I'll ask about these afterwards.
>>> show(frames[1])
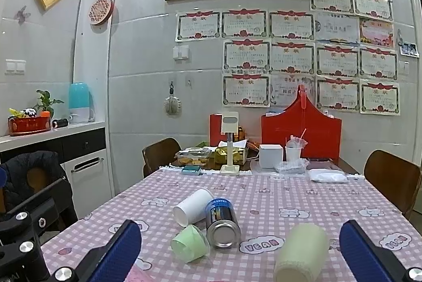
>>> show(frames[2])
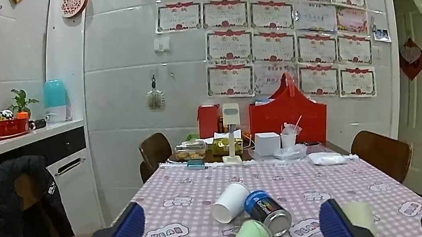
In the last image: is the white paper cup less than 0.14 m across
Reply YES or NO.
YES.
